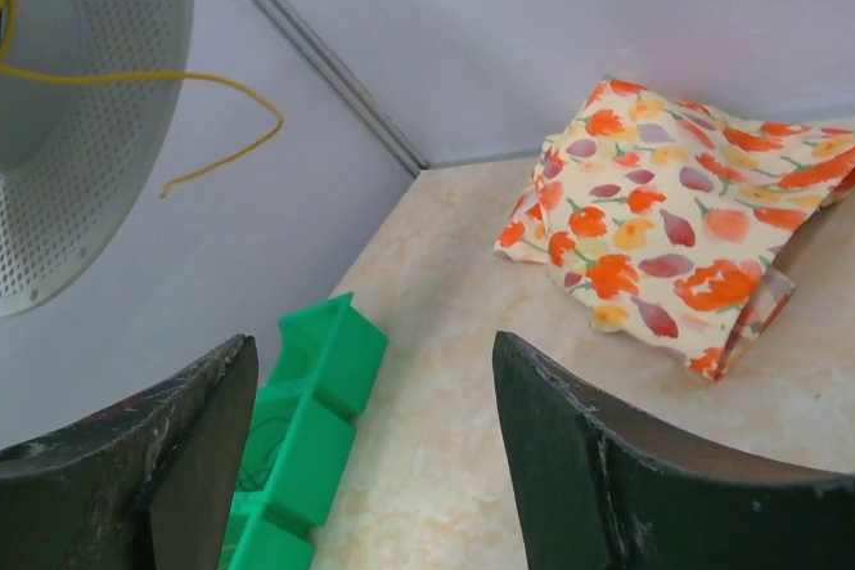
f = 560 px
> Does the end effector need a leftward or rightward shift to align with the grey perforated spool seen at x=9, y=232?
It's left for the grey perforated spool seen at x=9, y=232.
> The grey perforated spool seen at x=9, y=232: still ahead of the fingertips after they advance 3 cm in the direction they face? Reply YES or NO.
YES.
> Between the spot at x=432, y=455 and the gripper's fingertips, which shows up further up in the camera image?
In the camera image, the gripper's fingertips appear further up.
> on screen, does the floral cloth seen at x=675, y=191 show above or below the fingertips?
In the photo, the floral cloth seen at x=675, y=191 is above the fingertips.
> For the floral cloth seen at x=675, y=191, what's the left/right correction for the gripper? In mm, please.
213 mm to the right or so.
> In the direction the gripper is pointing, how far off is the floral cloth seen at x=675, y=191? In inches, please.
Around 8.7 in to go.
